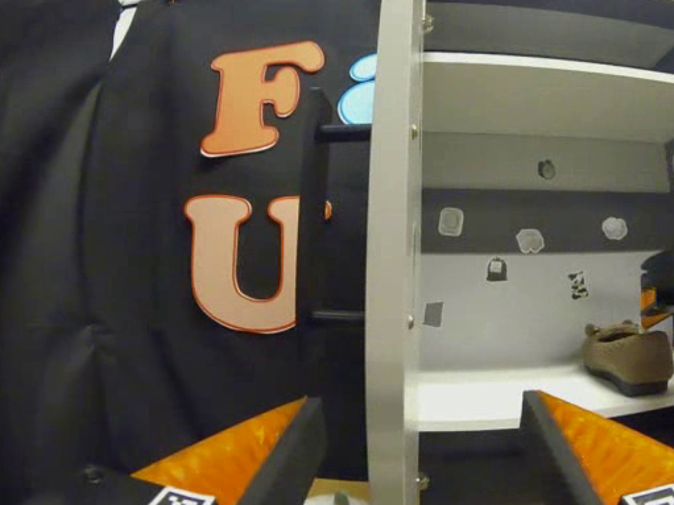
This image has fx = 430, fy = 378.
<question>the surface at (571,82) further from lens than the shoe at (629,356)</question>
<answer>yes</answer>
<question>How much distance separates the camera from the surface at (646,95), in m? Number only.</question>
<answer>0.430</answer>
<question>Let me know the depth of the surface at (401,210). In m, please. Number only.</question>
<answer>0.157</answer>
<question>Does the surface at (170,78) lie beyond 0.5 m of the camera?</question>
<answer>yes</answer>
